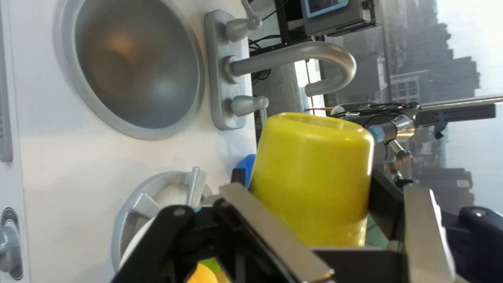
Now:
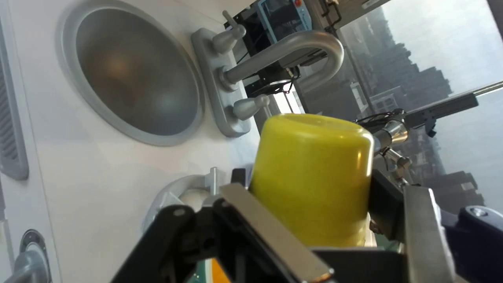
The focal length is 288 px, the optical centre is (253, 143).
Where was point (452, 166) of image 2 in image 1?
[453, 164]
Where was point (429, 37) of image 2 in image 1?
[475, 26]
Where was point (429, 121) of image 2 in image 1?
[440, 123]
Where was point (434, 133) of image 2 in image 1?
[441, 135]
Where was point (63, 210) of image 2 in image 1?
[39, 204]
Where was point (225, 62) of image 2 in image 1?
[234, 51]
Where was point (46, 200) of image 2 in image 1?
[24, 194]
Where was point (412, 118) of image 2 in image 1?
[424, 116]
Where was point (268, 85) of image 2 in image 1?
hidden
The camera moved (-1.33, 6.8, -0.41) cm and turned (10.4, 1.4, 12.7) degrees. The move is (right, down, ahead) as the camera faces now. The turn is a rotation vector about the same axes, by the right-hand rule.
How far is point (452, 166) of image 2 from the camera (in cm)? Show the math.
Same point in image 1: (453, 164)
Lens distortion: small
Corrected for the turn = (453, 164) rotated by (-10.4, -1.4, -12.7) degrees = (451, 172)
Disparity in y = 172 - 166 = 6 px, too small to triangulate
Depth by eye ≈ 312.8 cm
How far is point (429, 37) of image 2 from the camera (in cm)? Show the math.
Same point in image 1: (475, 26)
Lens distortion: small
Corrected for the turn = (475, 26) rotated by (-10.4, -1.4, -12.7) degrees = (427, 44)
Disparity in y = 44 - 37 = 7 px, too small to triangulate
Depth by eye ≈ 284.2 cm
